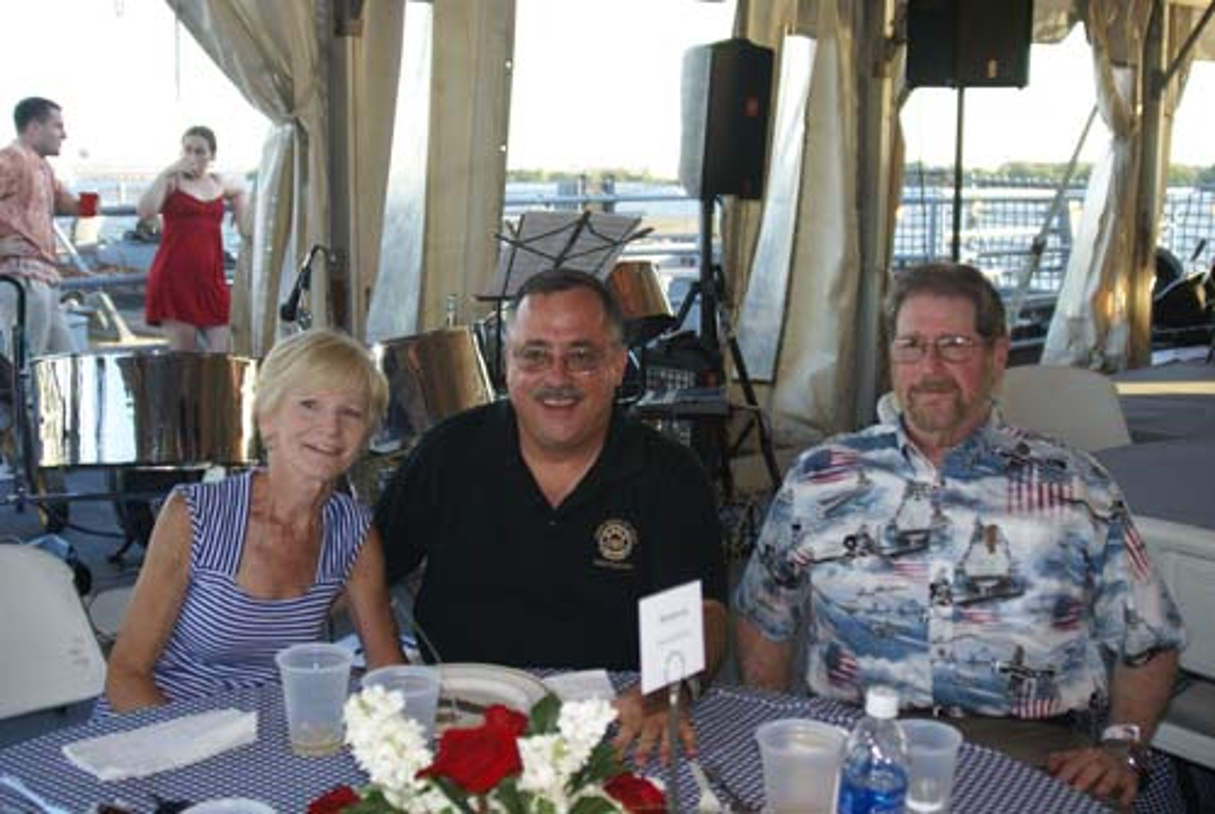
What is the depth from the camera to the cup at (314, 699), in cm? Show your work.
Edges: (314, 642), (315, 756)
Real size parallel to the image plane ≈ 13.2 cm
Apparent size = sqrt((315 - 314)^2 + (756 - 642)^2) = 114 px
Focal length ≈ 1420 px
Distance = focal length * real size / apparent size = 1420 * 13.2 / 114 = 164.4 cm
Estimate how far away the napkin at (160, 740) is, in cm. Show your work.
Edges: (69, 762), (258, 718)
Real size parallel to the image plane ≈ 22.9 cm
Apparent size = sqrt((258 - 69)^2 + (762 - 718)^2) = 194 px
Distance = focal length * real size / apparent size = 1420 * 22.9 / 194 = 167.6 cm
